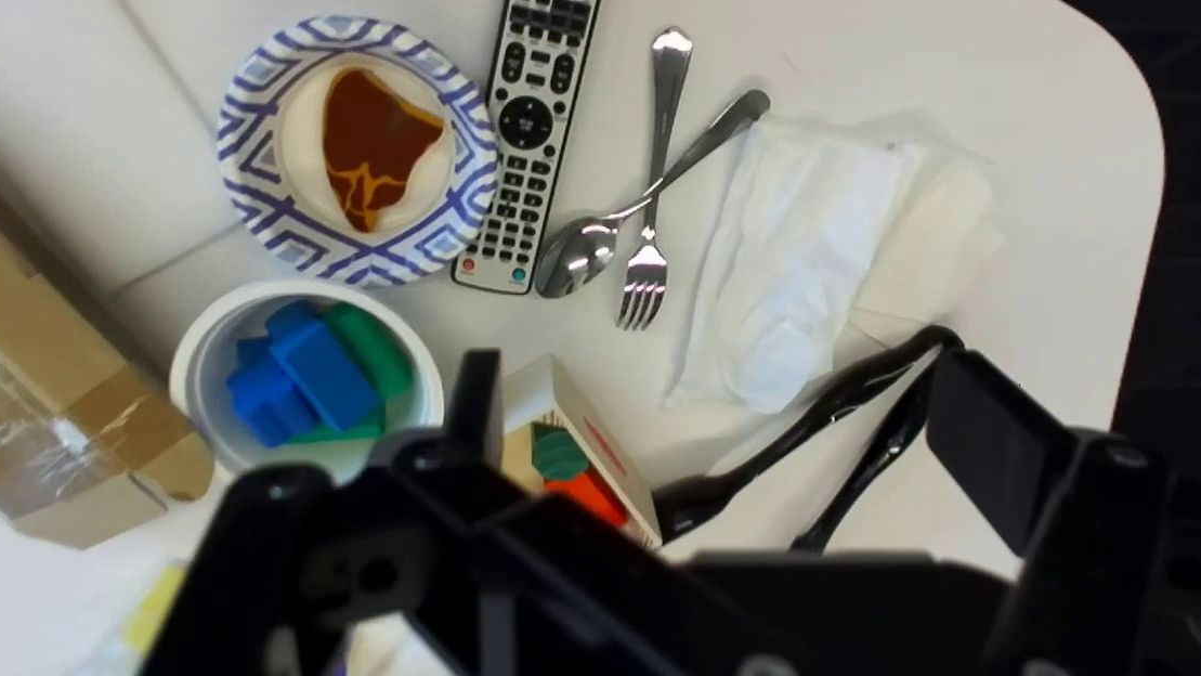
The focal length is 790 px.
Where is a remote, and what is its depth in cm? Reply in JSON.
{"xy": [532, 125], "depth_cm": 44.5}
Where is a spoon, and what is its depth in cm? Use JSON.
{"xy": [576, 257], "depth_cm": 49.2}
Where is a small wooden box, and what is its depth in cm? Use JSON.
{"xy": [602, 438], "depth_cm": 53.1}
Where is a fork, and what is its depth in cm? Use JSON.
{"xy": [645, 280], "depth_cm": 50.7}
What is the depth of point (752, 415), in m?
0.571
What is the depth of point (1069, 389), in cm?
57.6
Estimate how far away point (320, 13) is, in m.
0.435
